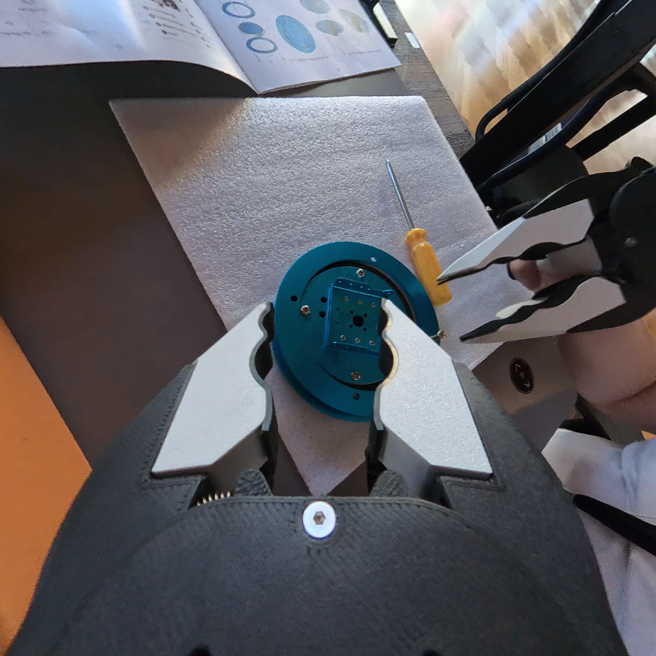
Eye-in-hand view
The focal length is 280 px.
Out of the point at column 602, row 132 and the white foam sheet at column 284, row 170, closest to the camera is the white foam sheet at column 284, row 170.
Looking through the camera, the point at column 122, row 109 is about 7.0 in away.
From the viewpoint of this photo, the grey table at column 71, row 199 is 6.1 in away.
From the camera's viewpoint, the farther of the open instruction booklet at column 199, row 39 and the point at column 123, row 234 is the open instruction booklet at column 199, row 39.
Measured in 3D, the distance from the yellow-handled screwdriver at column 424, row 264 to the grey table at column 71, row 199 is 9.4 in.
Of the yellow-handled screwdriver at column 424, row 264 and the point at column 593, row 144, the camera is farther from the point at column 593, row 144.
